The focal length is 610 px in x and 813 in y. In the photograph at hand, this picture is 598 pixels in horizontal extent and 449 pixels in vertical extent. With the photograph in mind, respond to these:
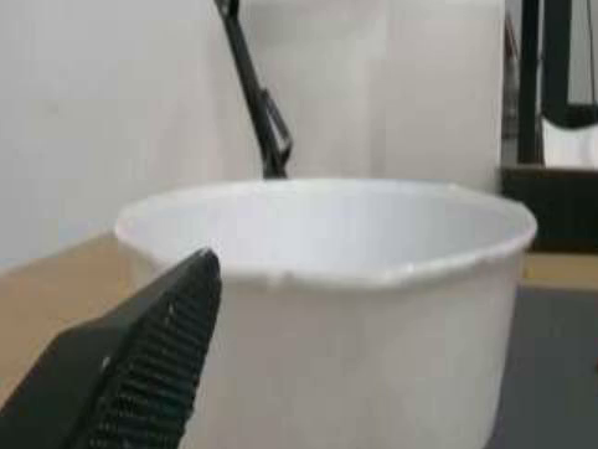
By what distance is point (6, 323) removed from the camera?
542mm

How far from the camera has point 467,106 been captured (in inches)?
29.69

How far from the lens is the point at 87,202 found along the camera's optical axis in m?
0.988

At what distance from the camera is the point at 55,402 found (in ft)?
0.276

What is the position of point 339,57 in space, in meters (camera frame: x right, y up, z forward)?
(0.058, 0.174, 0.838)

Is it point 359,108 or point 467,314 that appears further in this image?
point 359,108

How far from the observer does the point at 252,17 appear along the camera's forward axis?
870 millimetres

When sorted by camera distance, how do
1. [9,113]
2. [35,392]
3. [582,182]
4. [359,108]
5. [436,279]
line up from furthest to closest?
[9,113] > [359,108] > [582,182] > [436,279] > [35,392]

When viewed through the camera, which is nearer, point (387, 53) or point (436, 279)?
point (436, 279)

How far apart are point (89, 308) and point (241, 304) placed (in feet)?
1.188

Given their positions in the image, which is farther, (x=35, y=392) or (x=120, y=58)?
(x=120, y=58)

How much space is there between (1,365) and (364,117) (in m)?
0.510

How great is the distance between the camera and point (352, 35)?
828mm

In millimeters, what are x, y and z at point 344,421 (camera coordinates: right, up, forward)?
(19, -60, 249)

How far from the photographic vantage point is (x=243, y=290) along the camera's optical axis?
23.8 cm

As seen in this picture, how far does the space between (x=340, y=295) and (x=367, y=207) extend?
21.3 centimetres

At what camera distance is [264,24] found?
866 mm

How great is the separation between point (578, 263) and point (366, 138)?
1.058 ft

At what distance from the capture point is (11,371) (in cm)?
45.4

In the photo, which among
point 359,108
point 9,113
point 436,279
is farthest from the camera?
point 9,113

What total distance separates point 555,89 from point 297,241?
1.995 feet

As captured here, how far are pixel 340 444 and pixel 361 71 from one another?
62.5 centimetres

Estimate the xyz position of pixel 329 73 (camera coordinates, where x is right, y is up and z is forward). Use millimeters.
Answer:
(45, 158, 846)
